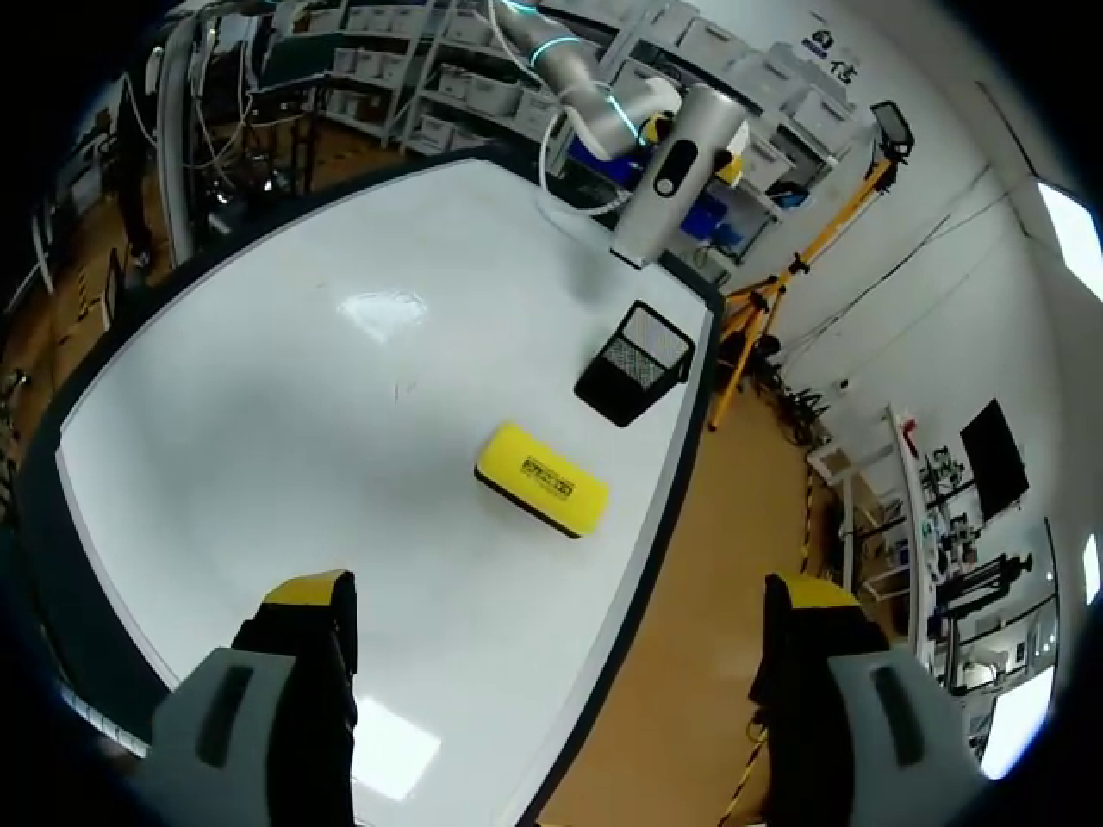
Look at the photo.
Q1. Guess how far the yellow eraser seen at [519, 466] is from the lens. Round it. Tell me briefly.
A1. The yellow eraser seen at [519, 466] sits 12 inches from the camera.

